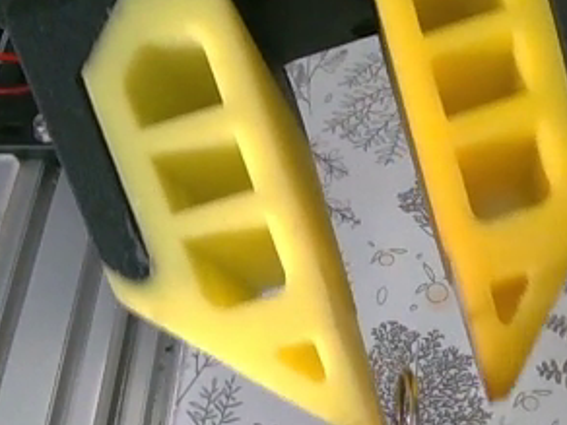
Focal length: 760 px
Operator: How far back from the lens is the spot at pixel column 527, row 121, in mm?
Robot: 89 mm
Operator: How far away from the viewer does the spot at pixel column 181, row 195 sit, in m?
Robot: 0.100 m
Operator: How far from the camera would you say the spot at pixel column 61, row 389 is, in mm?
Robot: 305 mm
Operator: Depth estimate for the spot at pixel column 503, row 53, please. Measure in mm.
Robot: 91 mm
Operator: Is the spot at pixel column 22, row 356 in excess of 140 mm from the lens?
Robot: yes
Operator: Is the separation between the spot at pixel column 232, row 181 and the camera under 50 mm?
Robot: no
